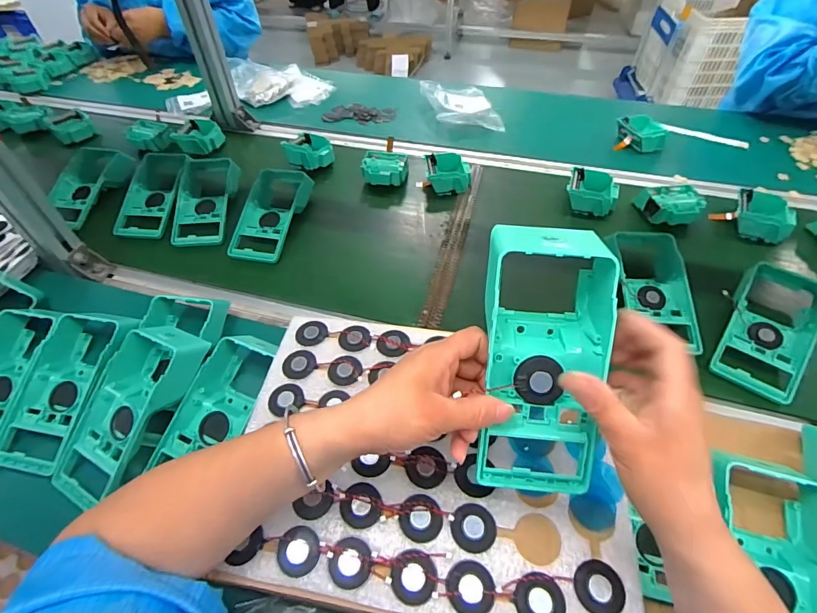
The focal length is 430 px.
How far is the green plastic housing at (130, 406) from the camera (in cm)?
45.7
